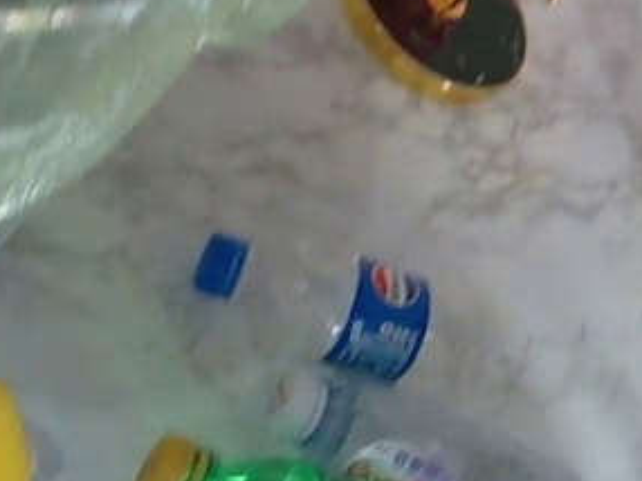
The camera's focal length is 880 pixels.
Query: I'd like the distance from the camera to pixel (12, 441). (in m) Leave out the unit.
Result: 0.10
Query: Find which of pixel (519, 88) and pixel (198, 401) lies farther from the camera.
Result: pixel (519, 88)
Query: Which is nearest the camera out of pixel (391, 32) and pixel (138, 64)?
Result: pixel (138, 64)
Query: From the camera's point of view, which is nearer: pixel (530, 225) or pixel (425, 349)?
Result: pixel (425, 349)
